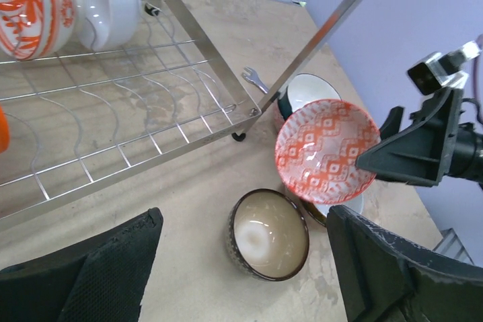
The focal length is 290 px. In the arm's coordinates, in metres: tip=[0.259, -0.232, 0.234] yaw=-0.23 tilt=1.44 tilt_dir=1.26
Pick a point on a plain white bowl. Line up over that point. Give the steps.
Plain white bowl: at (112, 14)
Going straight down, the gripper lands at: (150, 284)
Offset right in the picture ≈ -0.116 m
Offset up in the picture ≈ 0.234 m
Picture right, in the arm's axes = (cos(yaw), sin(yaw)) = (cos(-0.23), sin(-0.23)) = (0.974, -0.228)
Picture up, in the arm's axes = (-sin(yaw), cos(yaw)) = (0.228, 0.974)
Move = offset right × picture right + offset up × picture up = -0.116 × (0.974, -0.228) + 0.234 × (0.228, 0.974) = (-0.060, 0.254) m
New position = tip + move = (0.259, -0.232) + (-0.060, 0.254) = (0.199, 0.022) m
Distance to move = √((-0.060)² + 0.254²) = 0.261 m
Already lined up (within 0.02 m)? 0.261 ≥ 0.02, so no
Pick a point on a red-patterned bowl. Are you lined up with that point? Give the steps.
Red-patterned bowl: at (328, 133)
Going straight down, the gripper lands at: (150, 284)
Offset right in the picture ≈ 0.137 m
Offset up in the picture ≈ 0.156 m
Picture right, in the arm's axes = (cos(yaw), sin(yaw)) = (cos(-0.23), sin(-0.23)) = (0.974, -0.228)
Picture up, in the arm's axes = (-sin(yaw), cos(yaw)) = (0.228, 0.974)
Move = offset right × picture right + offset up × picture up = 0.137 × (0.974, -0.228) + 0.156 × (0.228, 0.974) = (0.169, 0.121) m
New position = tip + move = (0.259, -0.232) + (0.169, 0.121) = (0.428, -0.111) m
Distance to move = √(0.169² + 0.121²) = 0.208 m
Lined up (within 0.02 m)? 0.208 ≥ 0.02, so no
